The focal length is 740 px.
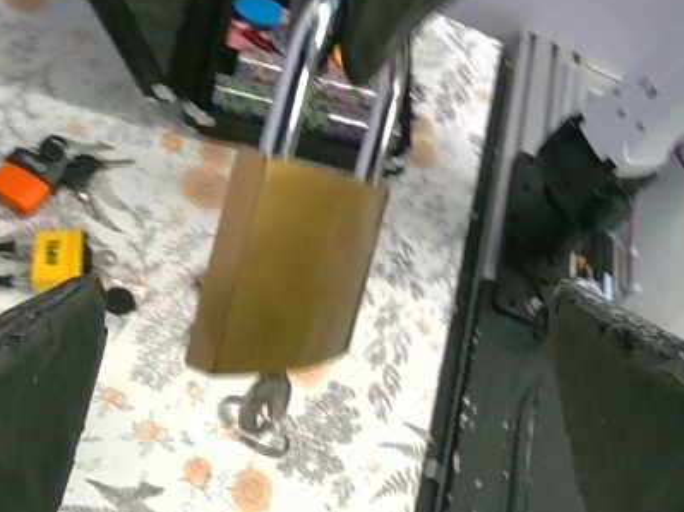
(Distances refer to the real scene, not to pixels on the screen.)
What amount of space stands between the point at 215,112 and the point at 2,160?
177 mm

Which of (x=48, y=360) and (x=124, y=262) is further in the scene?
(x=124, y=262)

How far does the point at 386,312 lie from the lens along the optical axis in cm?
62.3

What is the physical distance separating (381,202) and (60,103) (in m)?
0.515

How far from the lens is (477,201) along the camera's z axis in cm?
72.2

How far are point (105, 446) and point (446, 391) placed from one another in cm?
26.4

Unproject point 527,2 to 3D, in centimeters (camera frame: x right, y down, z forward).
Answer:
(22.2, -30.5, 86.8)

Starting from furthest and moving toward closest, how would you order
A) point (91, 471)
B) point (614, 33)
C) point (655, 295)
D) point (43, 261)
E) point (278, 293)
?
point (614, 33)
point (655, 295)
point (43, 261)
point (91, 471)
point (278, 293)

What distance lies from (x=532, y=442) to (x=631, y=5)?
535mm

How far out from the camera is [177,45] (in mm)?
642

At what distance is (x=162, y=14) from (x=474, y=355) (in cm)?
39.3

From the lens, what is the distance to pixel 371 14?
0.551ft

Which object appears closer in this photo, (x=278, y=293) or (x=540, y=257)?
(x=278, y=293)

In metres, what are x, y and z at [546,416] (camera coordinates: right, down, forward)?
(0.166, 0.131, 0.614)

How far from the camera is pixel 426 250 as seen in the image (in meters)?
0.670

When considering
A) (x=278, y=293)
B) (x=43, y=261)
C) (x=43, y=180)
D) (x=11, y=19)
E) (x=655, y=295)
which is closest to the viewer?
(x=278, y=293)

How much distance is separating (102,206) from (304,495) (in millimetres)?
273

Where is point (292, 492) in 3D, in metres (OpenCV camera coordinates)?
(-0.035, 0.163, 0.521)

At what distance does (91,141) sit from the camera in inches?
24.33

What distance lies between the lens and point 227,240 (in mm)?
159

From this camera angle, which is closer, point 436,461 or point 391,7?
point 391,7

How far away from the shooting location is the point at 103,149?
2.025 feet

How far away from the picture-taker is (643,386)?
0.105m
